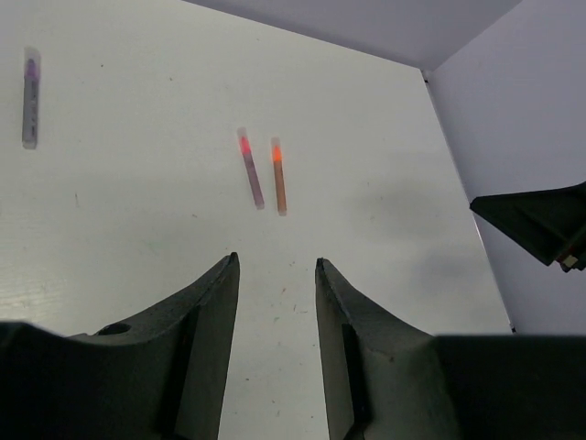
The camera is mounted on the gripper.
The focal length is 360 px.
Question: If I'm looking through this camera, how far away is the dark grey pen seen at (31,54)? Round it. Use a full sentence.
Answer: From where the picture was taken, the dark grey pen seen at (31,54) is about 39 cm away.

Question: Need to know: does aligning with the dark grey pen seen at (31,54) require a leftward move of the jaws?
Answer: Yes

